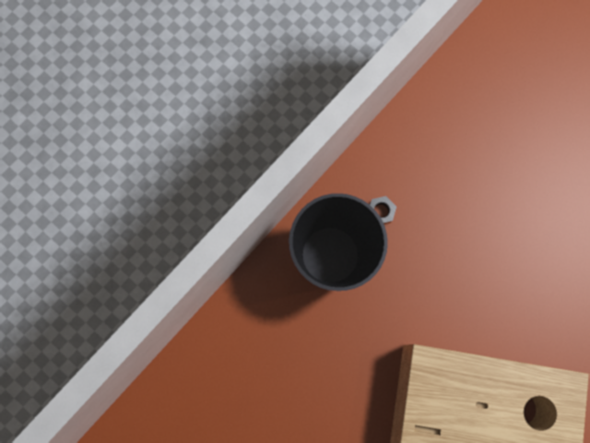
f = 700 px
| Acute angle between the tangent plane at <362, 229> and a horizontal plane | 82 degrees |
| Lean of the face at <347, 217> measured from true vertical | 8 degrees |
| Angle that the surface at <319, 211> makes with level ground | 82 degrees |
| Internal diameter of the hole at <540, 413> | 3.1 centimetres |
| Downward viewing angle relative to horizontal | 79 degrees |
